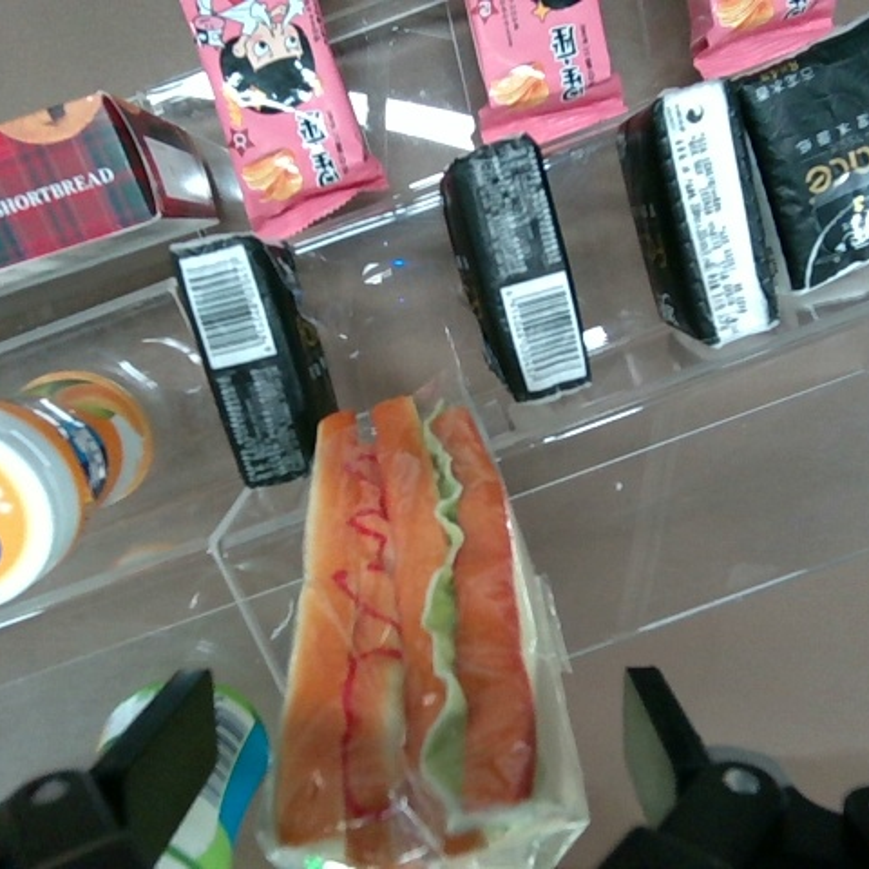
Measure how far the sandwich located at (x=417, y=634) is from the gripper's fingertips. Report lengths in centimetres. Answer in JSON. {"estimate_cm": 2.2}
